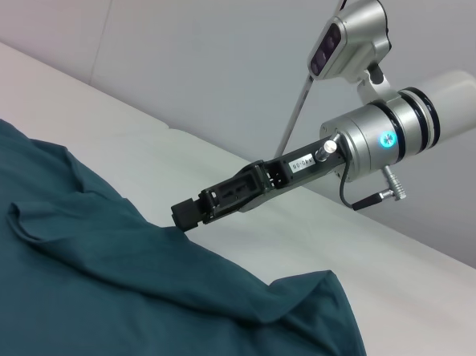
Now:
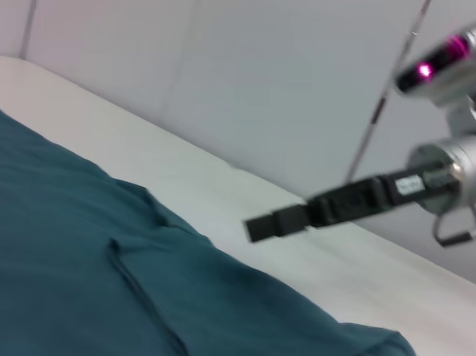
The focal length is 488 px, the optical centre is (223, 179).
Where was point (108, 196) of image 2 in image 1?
[21, 158]
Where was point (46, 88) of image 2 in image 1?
out of view
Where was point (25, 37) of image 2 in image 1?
out of view
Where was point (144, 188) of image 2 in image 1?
[64, 148]
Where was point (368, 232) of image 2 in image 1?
[307, 191]
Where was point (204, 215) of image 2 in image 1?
[132, 177]
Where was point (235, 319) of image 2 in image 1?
[156, 285]
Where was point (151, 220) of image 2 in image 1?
[70, 182]
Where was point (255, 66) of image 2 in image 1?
[191, 20]
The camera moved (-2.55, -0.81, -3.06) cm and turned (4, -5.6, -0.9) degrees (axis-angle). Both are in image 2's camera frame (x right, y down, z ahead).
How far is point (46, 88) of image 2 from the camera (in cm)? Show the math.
Same point in image 1: out of view, so can't triangulate
Depth by eye ≈ 91.8 cm
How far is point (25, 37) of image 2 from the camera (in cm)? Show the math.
Same point in image 1: out of view, so can't triangulate
Depth by eye ≈ 108.8 cm
